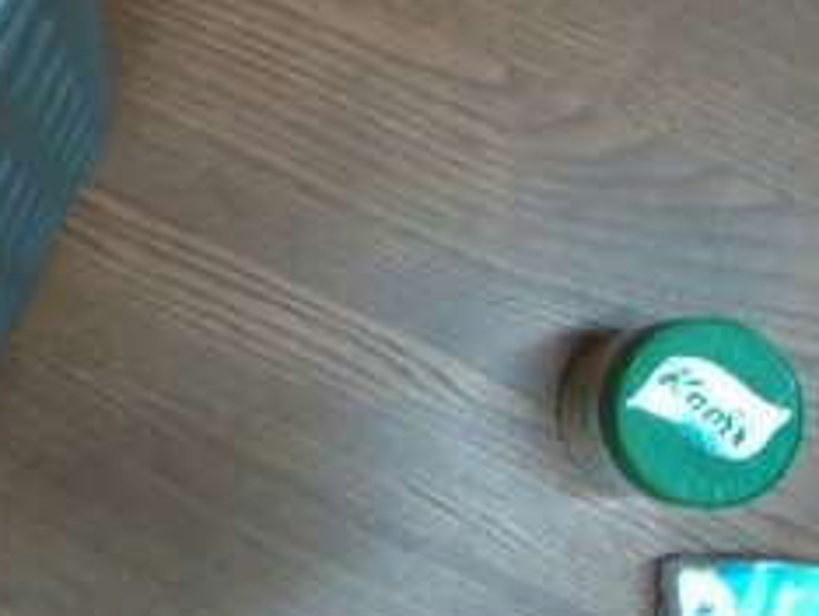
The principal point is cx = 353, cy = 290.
1. What is the position of the green-capped bottle expressed in the camera frame? Axes: x forward, y left, z up. Answer in cm.
(38.6, -11.3, -4.1)
